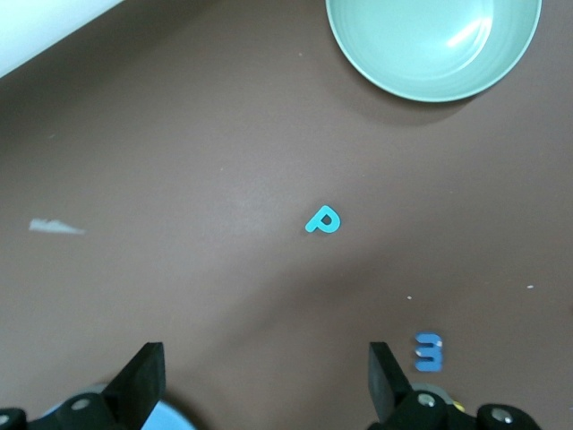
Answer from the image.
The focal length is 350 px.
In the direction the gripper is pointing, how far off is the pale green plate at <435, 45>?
19.9 centimetres

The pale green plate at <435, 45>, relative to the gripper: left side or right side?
Right

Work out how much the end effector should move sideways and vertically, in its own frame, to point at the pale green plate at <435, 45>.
Right 15.6 centimetres; up 21.9 centimetres

